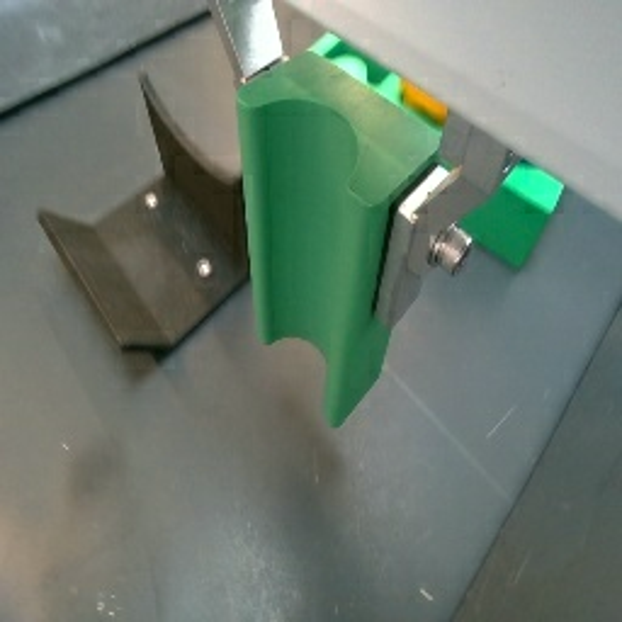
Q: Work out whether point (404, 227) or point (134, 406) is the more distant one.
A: I think point (134, 406).
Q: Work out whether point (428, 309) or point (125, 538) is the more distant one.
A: I think point (428, 309).
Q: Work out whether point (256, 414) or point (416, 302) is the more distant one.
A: I think point (416, 302).
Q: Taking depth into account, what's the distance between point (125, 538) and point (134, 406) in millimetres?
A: It's about 61 millimetres.
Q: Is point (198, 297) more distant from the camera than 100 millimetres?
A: Yes.
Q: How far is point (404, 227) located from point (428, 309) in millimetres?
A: About 187 millimetres apart.
